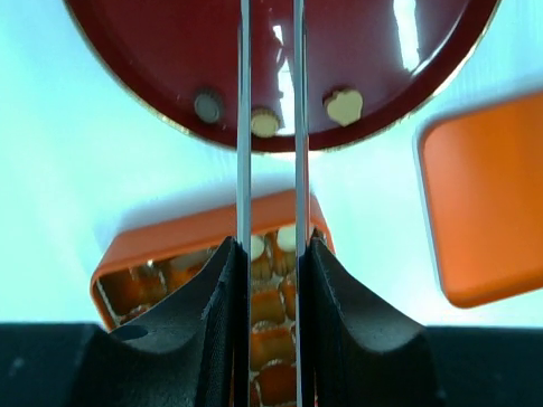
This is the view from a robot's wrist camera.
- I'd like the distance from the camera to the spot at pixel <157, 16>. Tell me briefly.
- 305 mm, roughly.
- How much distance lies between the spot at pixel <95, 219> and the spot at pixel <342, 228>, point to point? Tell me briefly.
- About 207 mm apart.
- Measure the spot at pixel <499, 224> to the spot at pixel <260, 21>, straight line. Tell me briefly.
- It's about 270 mm.
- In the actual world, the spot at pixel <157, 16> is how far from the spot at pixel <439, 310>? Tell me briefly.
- Roughly 357 mm in a straight line.
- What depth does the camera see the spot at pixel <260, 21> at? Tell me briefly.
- Somewhere near 309 mm.
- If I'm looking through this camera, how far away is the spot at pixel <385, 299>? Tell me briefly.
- 413 mm or so.
